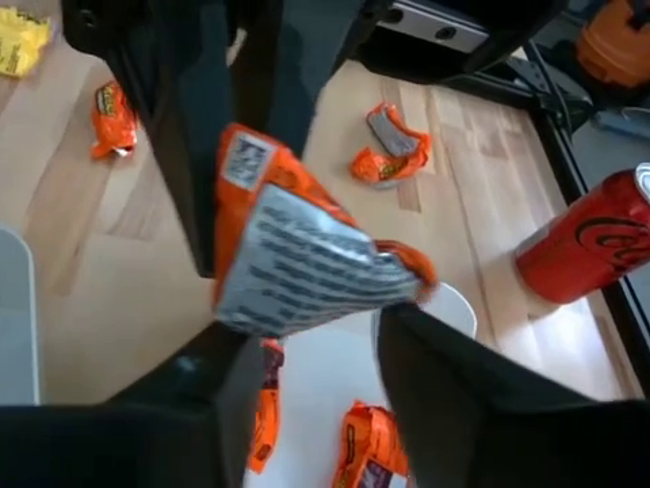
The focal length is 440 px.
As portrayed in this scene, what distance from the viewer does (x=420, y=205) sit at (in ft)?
1.355

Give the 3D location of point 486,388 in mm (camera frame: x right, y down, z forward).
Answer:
(23, 21, 66)

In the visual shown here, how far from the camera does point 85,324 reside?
0.254 m

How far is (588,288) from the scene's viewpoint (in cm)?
37.3

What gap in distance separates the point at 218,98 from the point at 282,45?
0.018 metres

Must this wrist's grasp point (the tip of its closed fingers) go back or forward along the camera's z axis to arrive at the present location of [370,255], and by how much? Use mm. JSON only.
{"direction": "back", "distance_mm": 34}

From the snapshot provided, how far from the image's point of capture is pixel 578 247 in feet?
1.153

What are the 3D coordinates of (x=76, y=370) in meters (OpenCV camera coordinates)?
(-0.141, 0.072, 0.239)

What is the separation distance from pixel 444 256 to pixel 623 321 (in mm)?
174

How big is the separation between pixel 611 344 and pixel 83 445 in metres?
0.461

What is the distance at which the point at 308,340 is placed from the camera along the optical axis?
0.298m

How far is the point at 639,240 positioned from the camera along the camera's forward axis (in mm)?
325

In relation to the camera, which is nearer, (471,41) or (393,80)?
(471,41)

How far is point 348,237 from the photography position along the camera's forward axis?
75 mm

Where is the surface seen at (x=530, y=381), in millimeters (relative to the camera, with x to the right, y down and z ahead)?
(30, 21, 69)

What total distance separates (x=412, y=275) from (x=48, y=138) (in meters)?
0.329

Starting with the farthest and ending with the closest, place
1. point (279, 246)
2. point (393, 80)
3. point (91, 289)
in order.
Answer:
point (393, 80) > point (91, 289) > point (279, 246)

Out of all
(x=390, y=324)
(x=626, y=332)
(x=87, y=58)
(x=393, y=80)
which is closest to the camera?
(x=390, y=324)

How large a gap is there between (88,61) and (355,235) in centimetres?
38.7

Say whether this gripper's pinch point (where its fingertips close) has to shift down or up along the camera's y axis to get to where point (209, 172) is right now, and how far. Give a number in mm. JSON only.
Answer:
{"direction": "up", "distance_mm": 31}

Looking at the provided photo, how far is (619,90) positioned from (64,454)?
10.710 ft

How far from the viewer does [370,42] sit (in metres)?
0.155

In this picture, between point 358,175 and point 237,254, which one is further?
point 358,175

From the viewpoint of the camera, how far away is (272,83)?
87 mm

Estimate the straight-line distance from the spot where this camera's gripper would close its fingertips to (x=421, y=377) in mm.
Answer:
33

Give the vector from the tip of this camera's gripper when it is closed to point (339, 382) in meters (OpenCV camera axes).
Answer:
(0.008, 0.072, 0.180)

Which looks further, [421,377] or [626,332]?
[626,332]
